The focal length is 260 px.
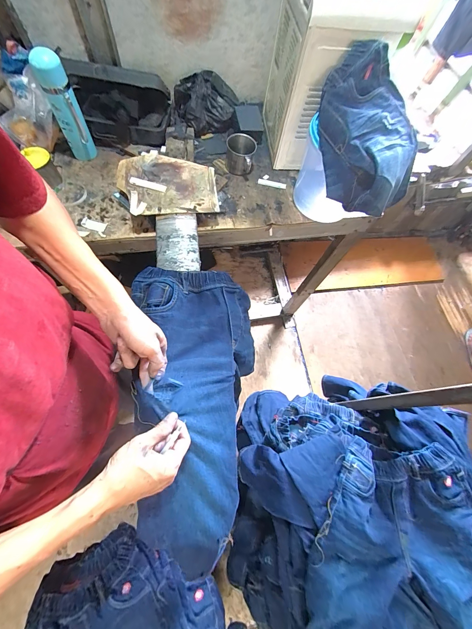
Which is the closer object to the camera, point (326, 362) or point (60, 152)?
point (60, 152)

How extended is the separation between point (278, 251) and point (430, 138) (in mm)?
1029

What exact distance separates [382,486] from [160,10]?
1364 millimetres

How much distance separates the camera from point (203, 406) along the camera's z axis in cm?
44.7

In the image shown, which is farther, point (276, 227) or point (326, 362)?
point (326, 362)

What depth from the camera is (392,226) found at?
6.032ft

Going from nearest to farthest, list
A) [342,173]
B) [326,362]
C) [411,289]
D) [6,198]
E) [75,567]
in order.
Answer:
[6,198], [342,173], [75,567], [326,362], [411,289]

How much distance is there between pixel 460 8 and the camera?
1.452 metres

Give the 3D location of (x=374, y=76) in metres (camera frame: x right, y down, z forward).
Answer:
(0.288, -0.499, 0.540)

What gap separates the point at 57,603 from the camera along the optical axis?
0.652m

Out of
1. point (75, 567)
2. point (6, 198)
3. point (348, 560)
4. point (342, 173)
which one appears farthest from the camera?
point (75, 567)

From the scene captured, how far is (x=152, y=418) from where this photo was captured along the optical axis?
0.401 meters

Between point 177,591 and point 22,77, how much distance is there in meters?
1.357

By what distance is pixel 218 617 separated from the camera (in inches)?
28.14

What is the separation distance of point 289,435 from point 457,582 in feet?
1.483

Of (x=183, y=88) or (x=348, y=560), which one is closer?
(x=348, y=560)

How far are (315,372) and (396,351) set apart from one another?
0.517 m

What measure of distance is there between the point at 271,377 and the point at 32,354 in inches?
49.44

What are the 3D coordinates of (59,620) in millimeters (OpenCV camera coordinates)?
(-415, 715, 631)

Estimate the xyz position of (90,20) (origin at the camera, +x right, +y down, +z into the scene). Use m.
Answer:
(-0.391, -0.789, 0.673)

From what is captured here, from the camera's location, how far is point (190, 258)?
590mm

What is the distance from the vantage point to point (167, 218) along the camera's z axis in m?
0.615

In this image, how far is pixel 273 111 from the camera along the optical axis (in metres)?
0.754
